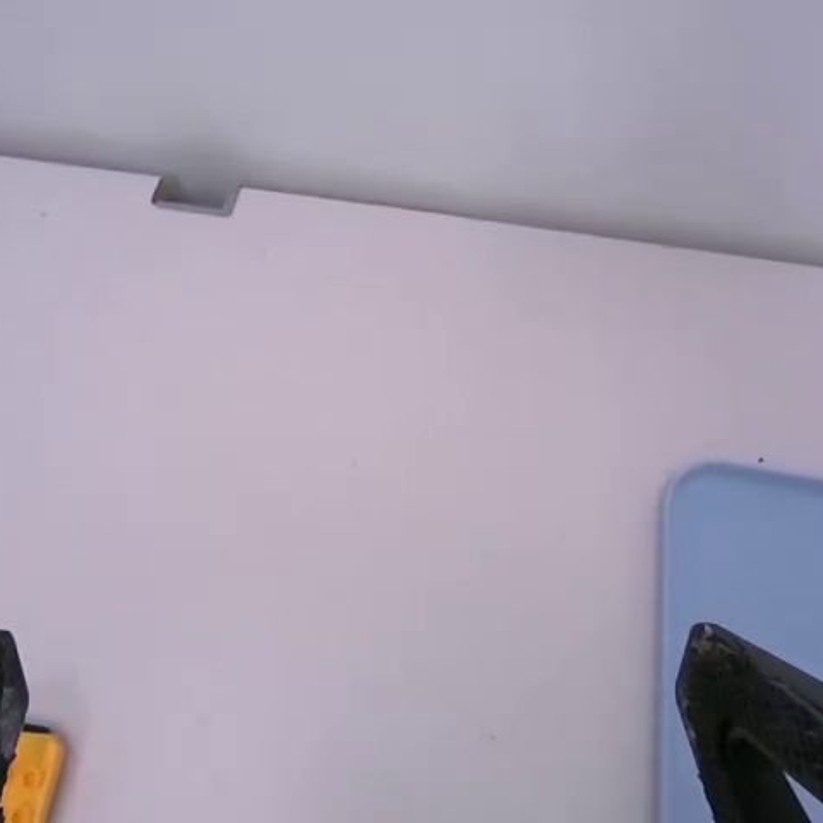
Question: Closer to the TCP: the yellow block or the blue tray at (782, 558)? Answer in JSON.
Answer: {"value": "yellow block"}

